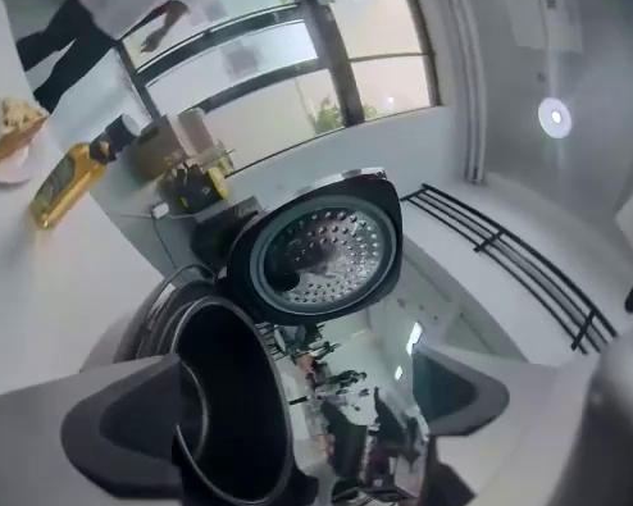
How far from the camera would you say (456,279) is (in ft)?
5.610

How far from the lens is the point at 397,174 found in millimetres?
3004

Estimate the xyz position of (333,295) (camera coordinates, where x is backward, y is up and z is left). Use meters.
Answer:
(-0.353, -0.078, -0.032)

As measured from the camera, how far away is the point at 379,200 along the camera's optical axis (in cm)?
23.8

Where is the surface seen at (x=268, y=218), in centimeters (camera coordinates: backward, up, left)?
(-22.1, 4.1, 5.6)

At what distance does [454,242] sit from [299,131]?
2.475 m

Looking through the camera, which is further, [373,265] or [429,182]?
[429,182]

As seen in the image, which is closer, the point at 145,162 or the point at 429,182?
the point at 145,162

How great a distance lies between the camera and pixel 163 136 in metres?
1.293

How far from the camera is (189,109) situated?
180.3cm

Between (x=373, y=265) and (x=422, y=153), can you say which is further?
(x=422, y=153)

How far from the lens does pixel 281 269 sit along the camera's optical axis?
287 millimetres

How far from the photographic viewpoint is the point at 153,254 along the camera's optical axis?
3.959ft

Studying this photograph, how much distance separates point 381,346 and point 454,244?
13.884ft

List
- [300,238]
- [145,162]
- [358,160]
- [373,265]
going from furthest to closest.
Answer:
[358,160], [145,162], [373,265], [300,238]

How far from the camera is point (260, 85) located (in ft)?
6.374

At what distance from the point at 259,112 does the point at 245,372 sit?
9.319ft

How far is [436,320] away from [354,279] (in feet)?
9.904

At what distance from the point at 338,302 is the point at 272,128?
2.713 metres

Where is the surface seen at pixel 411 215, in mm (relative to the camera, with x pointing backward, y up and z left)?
(-2628, 530, -1369)

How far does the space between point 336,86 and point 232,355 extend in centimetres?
318.3

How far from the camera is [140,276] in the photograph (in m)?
0.306

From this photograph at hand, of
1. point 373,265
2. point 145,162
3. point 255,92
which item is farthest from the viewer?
point 255,92
